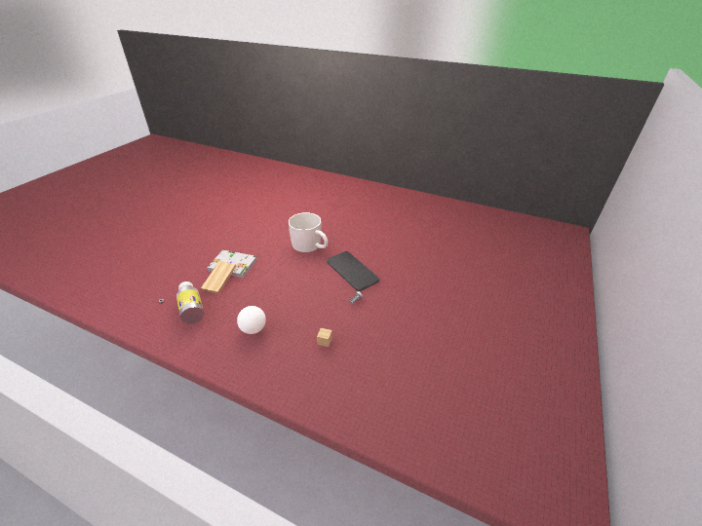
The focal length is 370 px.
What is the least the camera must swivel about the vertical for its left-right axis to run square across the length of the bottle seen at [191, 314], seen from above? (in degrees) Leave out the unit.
27
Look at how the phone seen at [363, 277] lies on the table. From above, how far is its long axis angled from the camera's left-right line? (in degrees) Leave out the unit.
54
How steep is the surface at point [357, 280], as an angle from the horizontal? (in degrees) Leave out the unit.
1
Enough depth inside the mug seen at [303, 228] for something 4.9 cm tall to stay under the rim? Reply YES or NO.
YES
